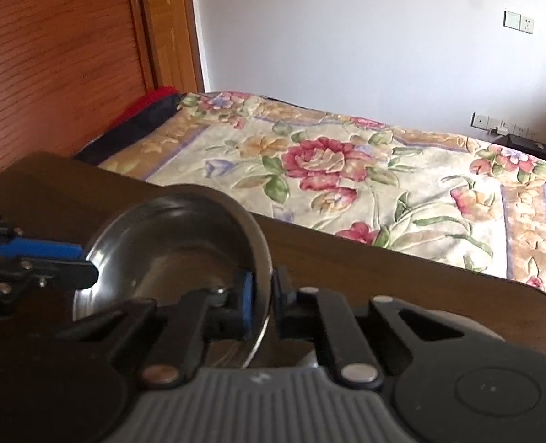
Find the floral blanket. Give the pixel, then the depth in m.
<352, 170>, 0.9 metres

